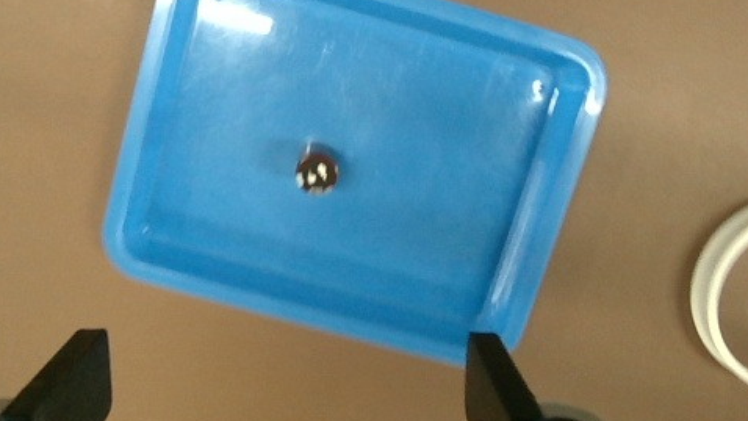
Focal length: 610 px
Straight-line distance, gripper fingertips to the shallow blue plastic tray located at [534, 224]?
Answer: 35.3 centimeters, roughly.
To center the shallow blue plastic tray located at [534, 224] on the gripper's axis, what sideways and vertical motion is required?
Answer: Move the gripper 17.2 centimeters right and 3.3 centimeters down.
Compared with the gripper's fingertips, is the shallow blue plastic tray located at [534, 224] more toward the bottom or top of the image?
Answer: The shallow blue plastic tray located at [534, 224] is nearer the top of the image than the gripper's fingertips.
